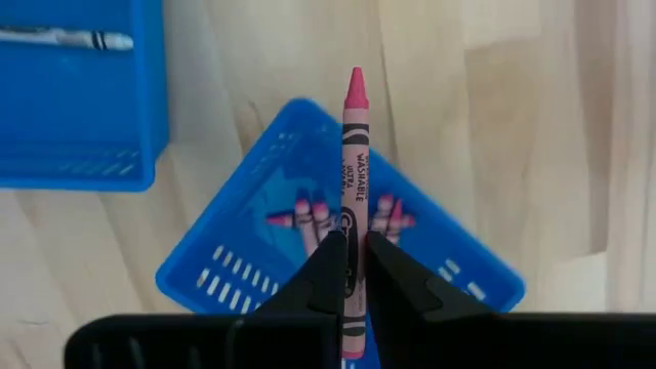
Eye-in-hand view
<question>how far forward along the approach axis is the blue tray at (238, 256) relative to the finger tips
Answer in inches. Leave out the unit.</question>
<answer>3.2</answer>
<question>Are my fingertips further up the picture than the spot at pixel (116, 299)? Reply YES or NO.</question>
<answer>YES</answer>
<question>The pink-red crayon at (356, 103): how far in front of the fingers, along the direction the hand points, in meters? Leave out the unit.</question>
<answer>0.007</answer>
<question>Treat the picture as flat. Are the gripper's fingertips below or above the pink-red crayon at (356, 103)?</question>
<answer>below</answer>
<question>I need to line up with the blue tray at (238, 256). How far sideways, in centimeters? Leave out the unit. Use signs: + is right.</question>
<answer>-6.6</answer>
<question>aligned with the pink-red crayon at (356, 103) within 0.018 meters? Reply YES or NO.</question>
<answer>NO</answer>
